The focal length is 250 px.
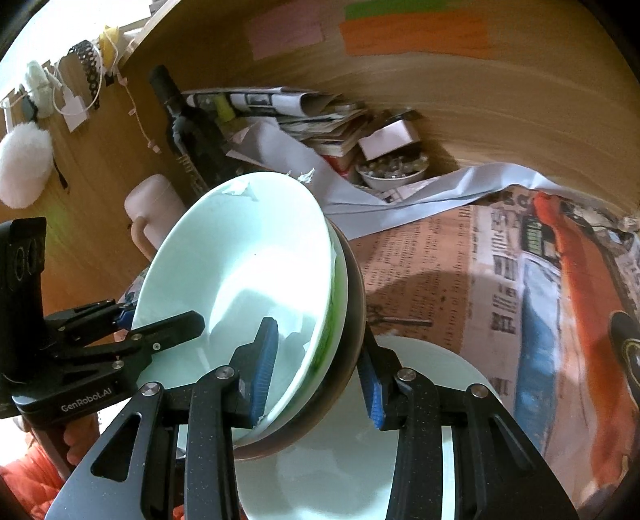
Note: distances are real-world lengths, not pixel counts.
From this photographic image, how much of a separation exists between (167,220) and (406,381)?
0.360 meters

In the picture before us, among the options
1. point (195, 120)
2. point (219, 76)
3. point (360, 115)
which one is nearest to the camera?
point (195, 120)

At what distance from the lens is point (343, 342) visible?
0.093 m

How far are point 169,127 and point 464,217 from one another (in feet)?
1.311

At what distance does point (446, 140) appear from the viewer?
315 millimetres

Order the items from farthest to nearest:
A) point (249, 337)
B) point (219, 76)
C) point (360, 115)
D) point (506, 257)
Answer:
point (219, 76), point (360, 115), point (506, 257), point (249, 337)

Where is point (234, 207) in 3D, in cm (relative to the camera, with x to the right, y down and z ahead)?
(-5.4, -3.4, 15.0)

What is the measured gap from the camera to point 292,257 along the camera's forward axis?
145 millimetres

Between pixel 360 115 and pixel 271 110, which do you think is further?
pixel 360 115

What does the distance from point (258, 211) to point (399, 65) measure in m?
0.312

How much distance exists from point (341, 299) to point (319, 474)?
154mm

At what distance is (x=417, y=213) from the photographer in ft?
0.988

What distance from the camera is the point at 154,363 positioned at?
12.2cm

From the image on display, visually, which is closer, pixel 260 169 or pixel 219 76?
pixel 260 169

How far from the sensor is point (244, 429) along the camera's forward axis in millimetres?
68

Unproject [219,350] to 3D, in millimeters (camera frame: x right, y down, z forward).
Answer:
(-66, 60, 148)

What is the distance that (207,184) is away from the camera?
0.961ft

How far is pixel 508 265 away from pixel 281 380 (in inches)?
10.18

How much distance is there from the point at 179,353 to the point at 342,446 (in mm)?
137

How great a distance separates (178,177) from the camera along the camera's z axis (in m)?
0.367

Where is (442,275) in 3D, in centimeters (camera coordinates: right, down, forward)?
(12.8, 1.5, 23.8)

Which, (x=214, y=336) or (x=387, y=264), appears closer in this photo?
(x=214, y=336)

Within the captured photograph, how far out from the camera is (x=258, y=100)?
275 mm
